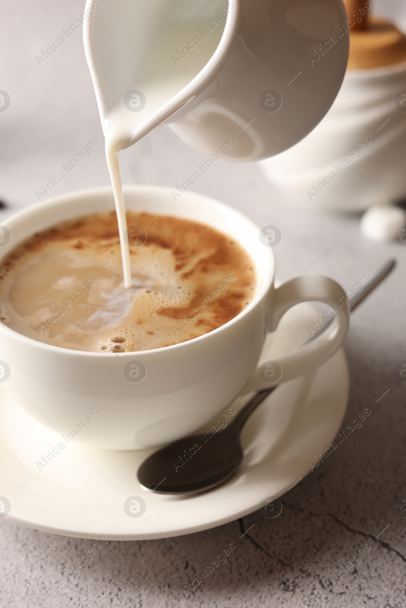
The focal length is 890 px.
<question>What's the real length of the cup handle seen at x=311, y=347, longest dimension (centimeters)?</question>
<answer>4.3 centimeters</answer>
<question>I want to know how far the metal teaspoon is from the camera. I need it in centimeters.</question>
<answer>30.3 centimeters</answer>
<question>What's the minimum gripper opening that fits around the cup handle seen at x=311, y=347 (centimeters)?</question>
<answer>2.6 centimeters</answer>
